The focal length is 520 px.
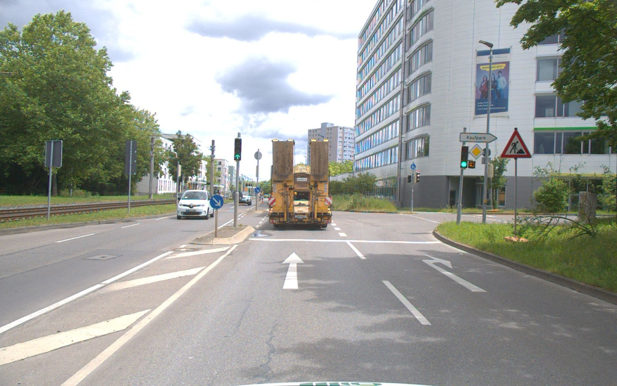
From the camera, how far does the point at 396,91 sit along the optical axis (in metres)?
69.6

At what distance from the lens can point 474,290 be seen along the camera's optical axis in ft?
27.3

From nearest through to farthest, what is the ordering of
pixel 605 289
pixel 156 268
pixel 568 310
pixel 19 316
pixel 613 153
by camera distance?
pixel 19 316
pixel 568 310
pixel 605 289
pixel 156 268
pixel 613 153

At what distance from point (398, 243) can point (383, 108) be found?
63.9 meters

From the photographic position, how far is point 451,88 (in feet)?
176

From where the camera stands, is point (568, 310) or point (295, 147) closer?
point (568, 310)

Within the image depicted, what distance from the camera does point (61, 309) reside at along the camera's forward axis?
21.9 feet

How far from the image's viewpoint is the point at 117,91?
5362cm

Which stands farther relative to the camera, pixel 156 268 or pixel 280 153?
pixel 280 153

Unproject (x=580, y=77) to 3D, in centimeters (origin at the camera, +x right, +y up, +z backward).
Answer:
(585, 234, -1135)

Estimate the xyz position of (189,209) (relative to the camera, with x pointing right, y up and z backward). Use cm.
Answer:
(-663, -98, -2780)

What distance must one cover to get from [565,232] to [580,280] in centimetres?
577

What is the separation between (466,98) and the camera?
172ft

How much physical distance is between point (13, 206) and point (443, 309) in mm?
34843

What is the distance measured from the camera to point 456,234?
16.8m

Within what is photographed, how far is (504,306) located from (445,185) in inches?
1891

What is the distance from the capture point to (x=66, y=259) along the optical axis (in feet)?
37.9

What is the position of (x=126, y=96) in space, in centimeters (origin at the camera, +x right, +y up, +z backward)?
(-1944, 927, -5401)

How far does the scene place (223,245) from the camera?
14647mm

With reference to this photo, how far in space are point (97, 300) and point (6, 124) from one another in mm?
49568

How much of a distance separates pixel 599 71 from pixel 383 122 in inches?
2611

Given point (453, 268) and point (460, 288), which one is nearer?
point (460, 288)

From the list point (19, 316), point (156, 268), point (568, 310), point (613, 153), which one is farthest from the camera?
point (613, 153)
